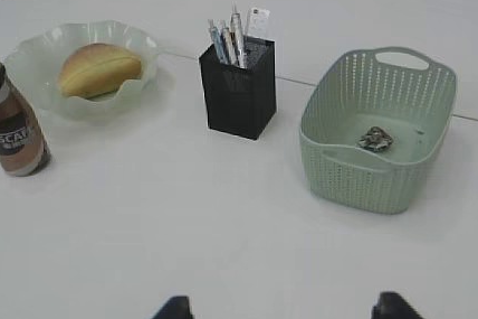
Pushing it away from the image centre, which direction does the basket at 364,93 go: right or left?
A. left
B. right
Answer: B
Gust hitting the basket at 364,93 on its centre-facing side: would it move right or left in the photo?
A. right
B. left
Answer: A
